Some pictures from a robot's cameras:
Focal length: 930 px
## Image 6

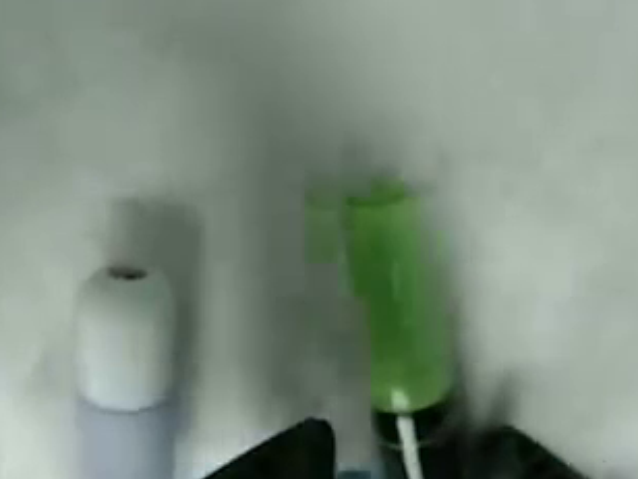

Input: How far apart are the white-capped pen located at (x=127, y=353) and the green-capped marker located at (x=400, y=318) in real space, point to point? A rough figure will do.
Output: roughly 33 mm
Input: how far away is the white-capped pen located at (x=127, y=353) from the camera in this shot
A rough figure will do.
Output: roughly 113 mm
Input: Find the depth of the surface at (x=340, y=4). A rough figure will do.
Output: roughly 99 mm
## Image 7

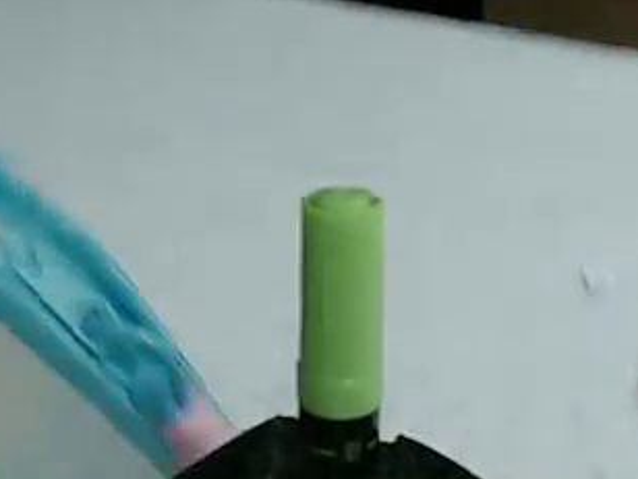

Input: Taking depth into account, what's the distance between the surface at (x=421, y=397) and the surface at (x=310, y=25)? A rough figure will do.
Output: roughly 274 mm
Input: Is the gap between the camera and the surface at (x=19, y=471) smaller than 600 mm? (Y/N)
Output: Y
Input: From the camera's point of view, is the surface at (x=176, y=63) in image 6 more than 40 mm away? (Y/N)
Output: Y
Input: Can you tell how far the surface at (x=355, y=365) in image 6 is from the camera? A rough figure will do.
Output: roughly 114 mm
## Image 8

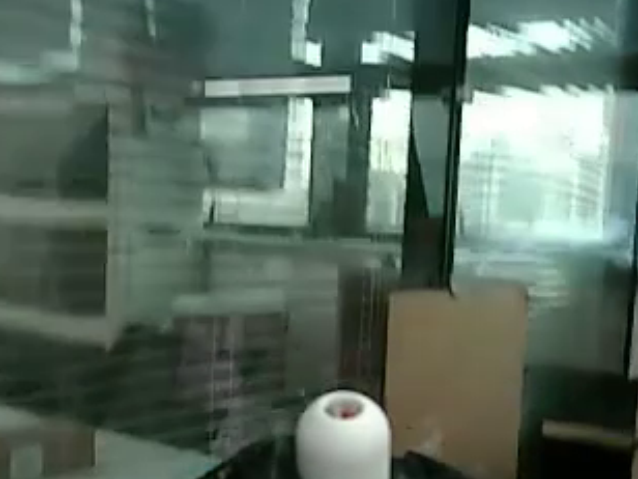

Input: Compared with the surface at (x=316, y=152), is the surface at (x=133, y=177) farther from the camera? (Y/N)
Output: N
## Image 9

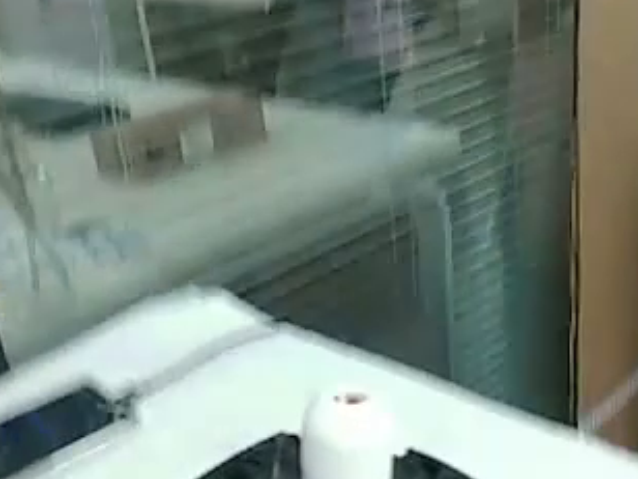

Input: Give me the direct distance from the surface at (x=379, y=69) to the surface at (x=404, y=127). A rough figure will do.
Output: roughly 83 mm
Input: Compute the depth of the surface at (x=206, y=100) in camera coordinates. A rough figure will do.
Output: roughly 990 mm
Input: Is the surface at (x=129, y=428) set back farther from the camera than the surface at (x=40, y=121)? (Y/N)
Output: N
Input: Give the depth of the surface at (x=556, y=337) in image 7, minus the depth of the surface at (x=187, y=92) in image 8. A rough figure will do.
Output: -650 mm
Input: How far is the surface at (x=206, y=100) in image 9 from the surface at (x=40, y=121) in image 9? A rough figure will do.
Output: roughly 179 mm
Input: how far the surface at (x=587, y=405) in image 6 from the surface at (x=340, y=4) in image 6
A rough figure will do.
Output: roughly 56 mm
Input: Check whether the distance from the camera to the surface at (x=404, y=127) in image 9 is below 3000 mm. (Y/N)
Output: Y
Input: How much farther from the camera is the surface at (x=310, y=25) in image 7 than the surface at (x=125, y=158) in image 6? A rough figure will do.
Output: 462 mm
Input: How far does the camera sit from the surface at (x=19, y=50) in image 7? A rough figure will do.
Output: roughly 588 mm
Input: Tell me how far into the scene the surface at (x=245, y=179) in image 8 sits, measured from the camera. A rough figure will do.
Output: roughly 1120 mm
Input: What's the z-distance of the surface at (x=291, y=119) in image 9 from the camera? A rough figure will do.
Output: roughly 1067 mm
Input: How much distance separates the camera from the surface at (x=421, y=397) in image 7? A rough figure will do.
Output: roughly 379 mm
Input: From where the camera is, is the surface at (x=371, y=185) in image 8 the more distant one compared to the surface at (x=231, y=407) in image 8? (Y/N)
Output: Y
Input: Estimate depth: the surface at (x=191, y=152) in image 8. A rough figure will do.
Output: roughly 1053 mm
